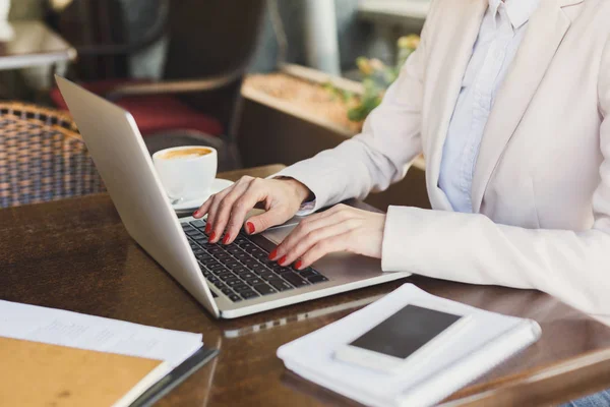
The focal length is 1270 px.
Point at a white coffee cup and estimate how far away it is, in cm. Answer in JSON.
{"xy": [186, 171], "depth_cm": 162.2}
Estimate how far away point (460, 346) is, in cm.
120.6
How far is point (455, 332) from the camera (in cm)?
122.0
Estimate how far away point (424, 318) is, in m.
1.237
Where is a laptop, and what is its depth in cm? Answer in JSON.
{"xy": [187, 240], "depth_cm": 137.1}
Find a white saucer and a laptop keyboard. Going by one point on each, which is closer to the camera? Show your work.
White saucer: at (201, 199), depth ≈ 164.5 cm
Laptop keyboard: at (244, 267), depth ≈ 139.6 cm
Depths: 139.6 < 164.5
Closer to the camera: laptop keyboard
